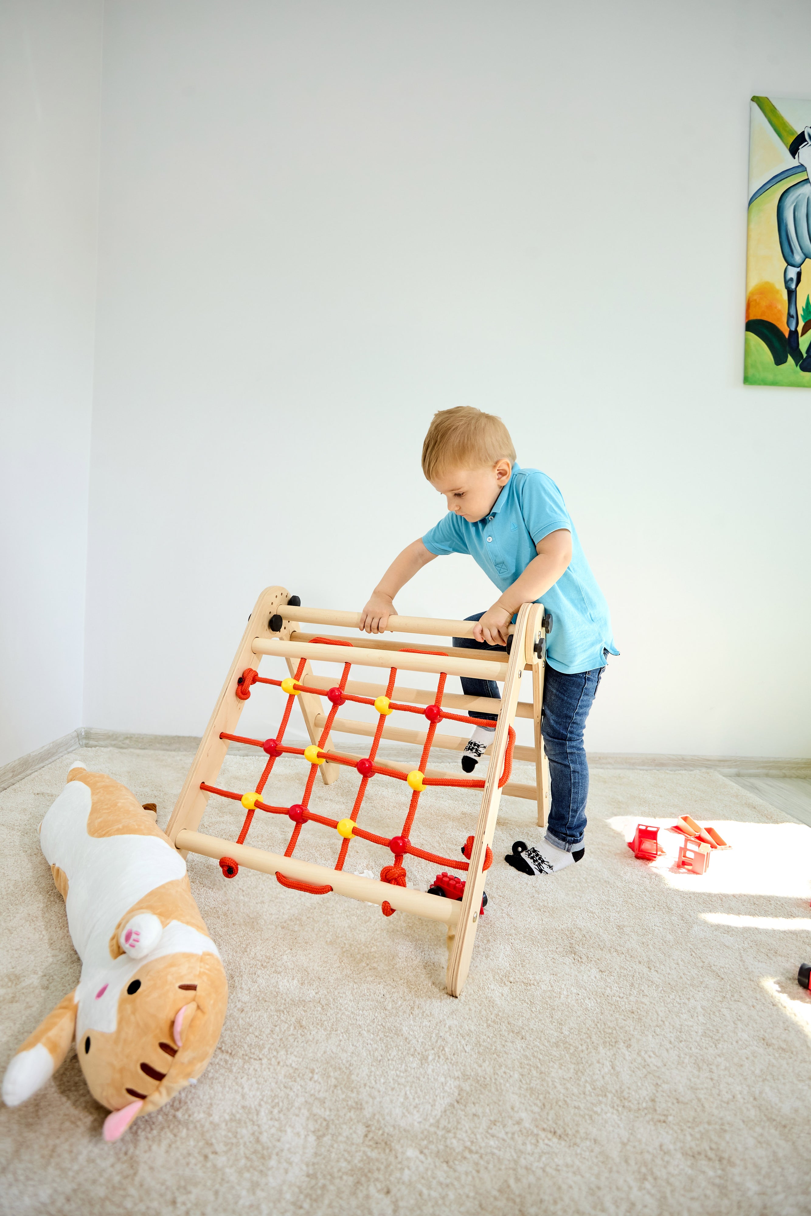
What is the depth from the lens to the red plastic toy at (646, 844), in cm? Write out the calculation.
Edge pixels: (647, 824), (647, 861)
Physical size parallel to the image plane ≈ 7.9 cm
Apparent size = 861 - 824 = 37 px
Focal length ≈ 680 px
Depth = focal length × physical size / apparent size = 680 × 7.9 / 37 = 145.2 cm
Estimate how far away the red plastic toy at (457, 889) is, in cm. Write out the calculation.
Edge pixels: (434, 881), (486, 903)
Physical size parallel to the image plane ≈ 10.1 cm
Apparent size = √((486 - 434)² + (903 - 881)²) = 56 px
Depth = focal length × physical size / apparent size = 680 × 10.1 / 56 = 122.6 cm
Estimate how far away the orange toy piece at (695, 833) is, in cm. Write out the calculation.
Edge pixels: (676, 823), (731, 847)
Physical size parallel to the image plane ≈ 14.3 cm
Apparent size = √((731 - 676)² + (847 - 823)²) = 60 px
Depth = focal length × physical size / apparent size = 680 × 14.3 / 60 = 162.1 cm
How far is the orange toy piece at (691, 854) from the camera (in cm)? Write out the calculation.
Edge pixels: (698, 837), (689, 872)
Physical size parallel to the image plane ≈ 7.8 cm
Apparent size = √((698 - 689)² + (872 - 837)²) = 36 px
Depth = focal length × physical size / apparent size = 680 × 7.8 / 36 = 147.3 cm
